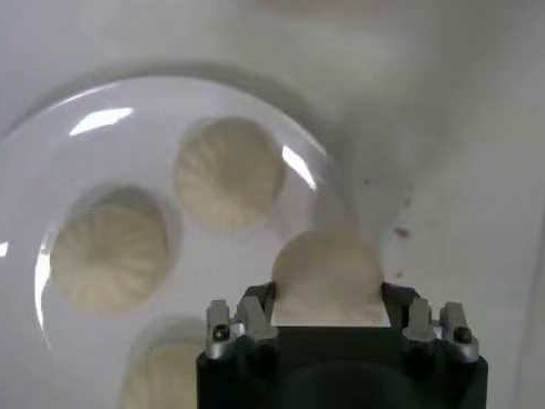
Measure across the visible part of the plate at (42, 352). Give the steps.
Actual size ≈ 22.3 cm
Edges: (24, 121), (190, 332)
Apparent size = sqrt((190 - 24)^2 + (332 - 121)^2) = 268 px
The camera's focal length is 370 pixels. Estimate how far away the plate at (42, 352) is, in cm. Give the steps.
Depth = focal length * actual size / apparent size = 370 * 22.3 / 268 = 30.8 cm
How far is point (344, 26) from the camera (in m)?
0.34
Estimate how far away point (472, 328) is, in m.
0.39
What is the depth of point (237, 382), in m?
0.13
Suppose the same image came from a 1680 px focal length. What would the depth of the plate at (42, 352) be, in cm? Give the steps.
Depth = focal length * actual size / apparent size = 1680 * 22.3 / 268 = 139.8 cm
